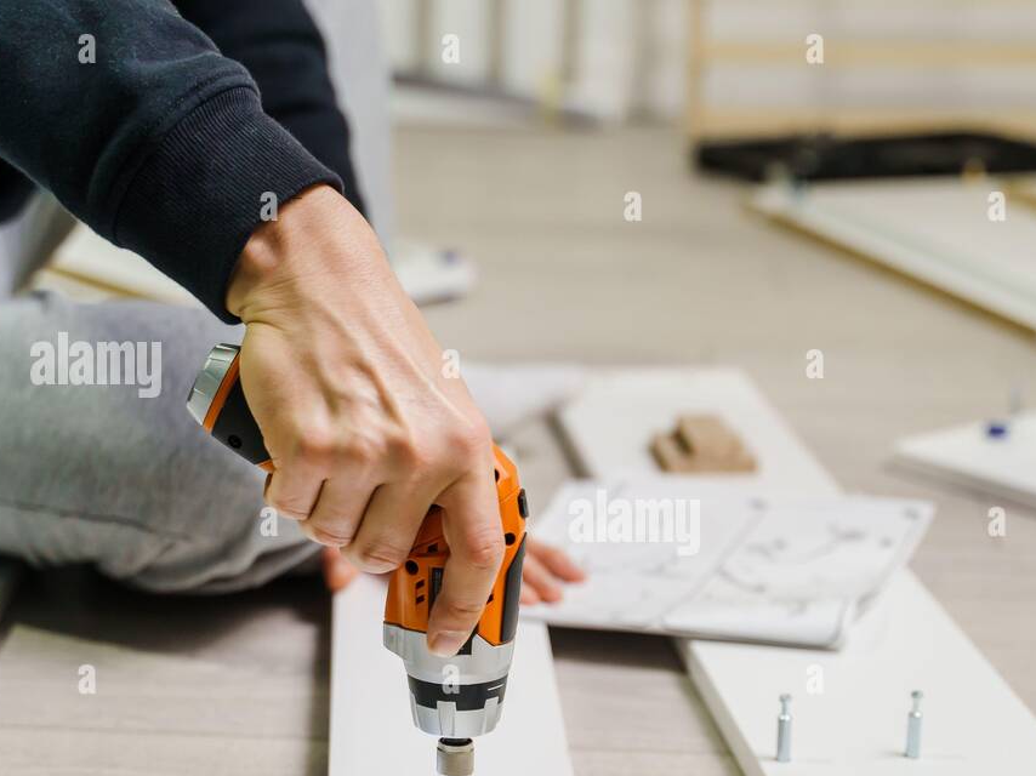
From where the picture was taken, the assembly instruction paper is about one hundred eighty-two centimetres away.
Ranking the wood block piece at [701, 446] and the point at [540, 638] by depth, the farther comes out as the wood block piece at [701, 446].
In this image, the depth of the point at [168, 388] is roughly one hundred sixty-eight centimetres.
